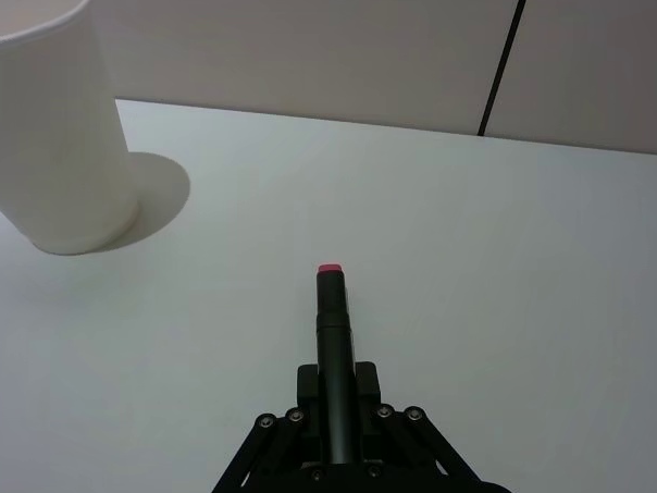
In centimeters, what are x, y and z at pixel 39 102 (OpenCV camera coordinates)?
(-11.3, -5.6, 16.7)

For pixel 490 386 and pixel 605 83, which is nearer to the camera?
pixel 490 386

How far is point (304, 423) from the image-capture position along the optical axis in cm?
14.1

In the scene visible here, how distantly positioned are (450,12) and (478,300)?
180 mm

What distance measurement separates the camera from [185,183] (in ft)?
0.92

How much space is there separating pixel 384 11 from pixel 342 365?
0.749ft

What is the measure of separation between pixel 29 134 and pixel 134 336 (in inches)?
4.06

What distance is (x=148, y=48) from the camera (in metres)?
0.32

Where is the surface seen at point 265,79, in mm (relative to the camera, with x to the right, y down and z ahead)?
(-47, -125, 323)

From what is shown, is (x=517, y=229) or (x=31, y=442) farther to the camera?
(x=517, y=229)

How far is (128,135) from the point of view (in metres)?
0.31

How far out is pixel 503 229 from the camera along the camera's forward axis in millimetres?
268

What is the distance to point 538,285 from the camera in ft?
0.79

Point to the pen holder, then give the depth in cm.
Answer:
(45, 132), 17.6 cm

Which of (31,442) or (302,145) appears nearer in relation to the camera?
(31,442)

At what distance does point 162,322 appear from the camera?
220mm

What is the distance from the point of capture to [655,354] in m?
0.21

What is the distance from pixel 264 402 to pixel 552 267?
179mm
